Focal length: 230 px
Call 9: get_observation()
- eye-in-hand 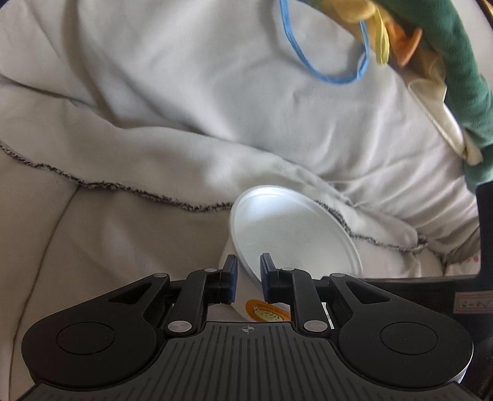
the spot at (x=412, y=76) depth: 27.7 cm
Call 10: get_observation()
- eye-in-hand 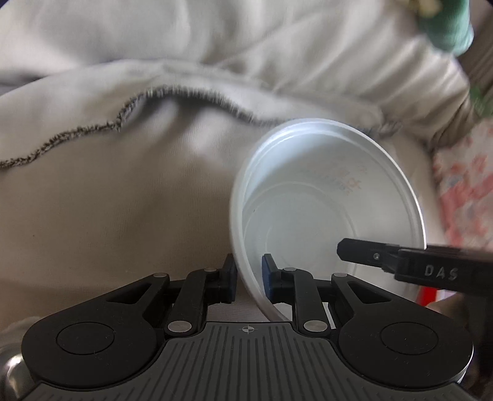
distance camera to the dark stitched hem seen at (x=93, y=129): 18.2 cm
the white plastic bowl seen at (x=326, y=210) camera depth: 18.0 cm
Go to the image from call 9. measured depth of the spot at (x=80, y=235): 19.5 cm
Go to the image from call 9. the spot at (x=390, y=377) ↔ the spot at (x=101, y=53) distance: 37.8 cm
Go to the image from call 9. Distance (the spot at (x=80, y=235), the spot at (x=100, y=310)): 18.5 cm
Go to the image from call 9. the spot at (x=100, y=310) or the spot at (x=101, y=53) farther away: The spot at (x=101, y=53)
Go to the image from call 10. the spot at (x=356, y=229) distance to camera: 17.4 cm
